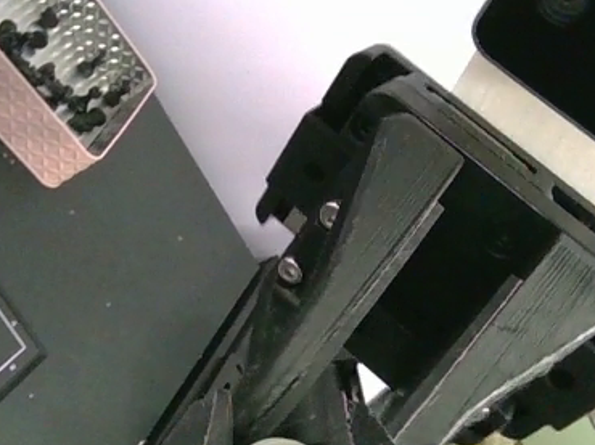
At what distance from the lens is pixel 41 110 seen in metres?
0.439

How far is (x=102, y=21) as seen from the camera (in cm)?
57.1

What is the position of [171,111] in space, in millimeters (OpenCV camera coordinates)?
(-150, -131, 741)

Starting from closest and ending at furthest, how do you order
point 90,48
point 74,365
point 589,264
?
point 589,264 < point 74,365 < point 90,48

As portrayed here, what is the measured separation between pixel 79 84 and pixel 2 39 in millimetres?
87

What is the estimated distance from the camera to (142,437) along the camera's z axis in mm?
461

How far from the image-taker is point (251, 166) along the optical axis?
746mm

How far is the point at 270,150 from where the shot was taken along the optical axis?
735 millimetres

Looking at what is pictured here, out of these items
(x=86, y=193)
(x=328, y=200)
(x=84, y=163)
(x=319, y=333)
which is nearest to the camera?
(x=319, y=333)

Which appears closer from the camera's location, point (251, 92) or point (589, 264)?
point (589, 264)

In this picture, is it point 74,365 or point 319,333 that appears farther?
point 74,365

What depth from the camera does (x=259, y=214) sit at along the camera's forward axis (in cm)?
19.3

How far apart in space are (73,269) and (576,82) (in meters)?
0.414

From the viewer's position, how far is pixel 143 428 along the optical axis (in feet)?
1.525

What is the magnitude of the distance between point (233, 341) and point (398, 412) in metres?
0.514

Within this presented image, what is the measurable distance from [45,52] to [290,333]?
19.89 inches

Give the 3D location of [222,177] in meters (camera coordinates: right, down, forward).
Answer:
(-0.090, -0.054, 0.758)

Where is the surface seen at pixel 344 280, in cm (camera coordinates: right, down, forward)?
(0.8, 1.0, 11.3)

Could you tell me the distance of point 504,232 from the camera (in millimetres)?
140

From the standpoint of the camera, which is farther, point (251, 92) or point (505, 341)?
point (251, 92)

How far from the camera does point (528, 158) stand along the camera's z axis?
0.508ft

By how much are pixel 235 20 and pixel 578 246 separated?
620 millimetres

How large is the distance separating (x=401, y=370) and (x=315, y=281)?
0.064 m
